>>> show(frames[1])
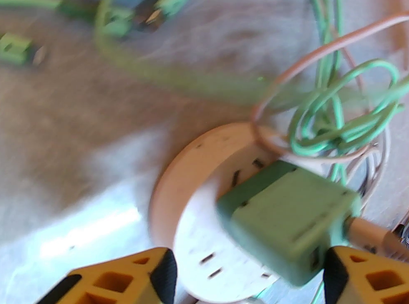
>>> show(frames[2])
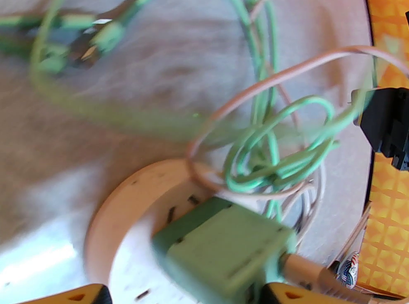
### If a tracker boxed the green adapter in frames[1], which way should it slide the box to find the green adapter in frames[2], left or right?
Left

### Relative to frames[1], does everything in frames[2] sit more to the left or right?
Left

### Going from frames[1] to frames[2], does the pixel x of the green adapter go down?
Yes

